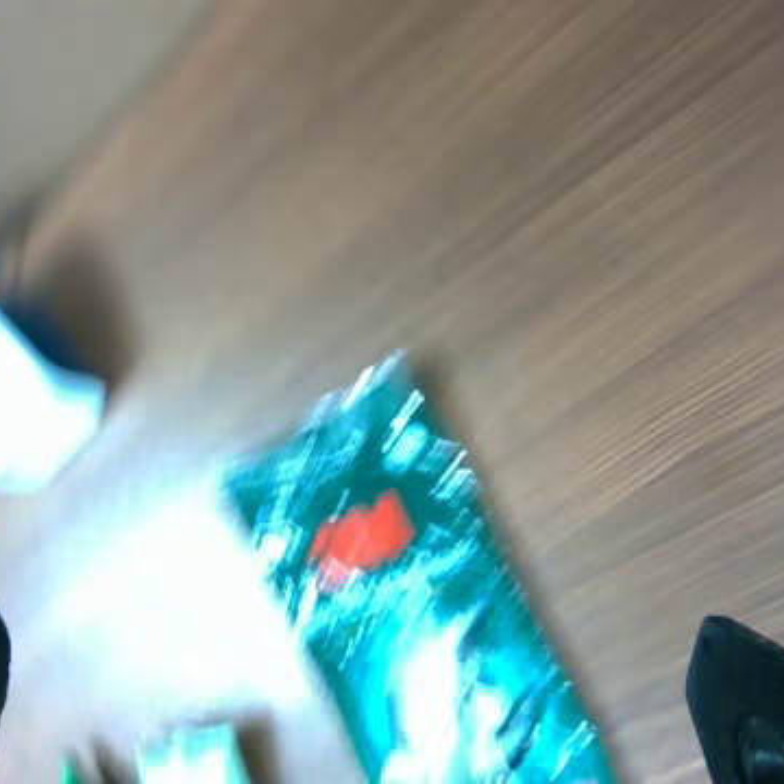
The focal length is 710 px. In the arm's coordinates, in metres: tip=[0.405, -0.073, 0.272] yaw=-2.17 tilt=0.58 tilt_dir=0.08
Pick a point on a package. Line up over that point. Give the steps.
Package: pixel (401, 597)
Spot straight below the gripper: (568, 467)
Gap right in the image ≈ -0.090 m
Gap up in the image ≈ -0.077 m
Image right, in the arm's axes = (cos(yaw), sin(yaw)) = (cos(-2.17), sin(-2.17)) = (-0.564, -0.826)
Image up, in the arm's axes = (-sin(yaw), cos(yaw)) = (0.826, -0.564)
Move = gap right * image right + gap up * image up = -0.090 * (-0.564, -0.826) + (-0.077) * (0.826, -0.564) = (-0.013, 0.118) m
Target = tip + move = (0.405, -0.073) + (-0.013, 0.118) = (0.392, 0.045) m
Length of the move = sqrt((-0.013)^2 + 0.118^2) = 0.119 m
Lined up to begin with (within 0.02 m)? 0.119 >= 0.02, so no
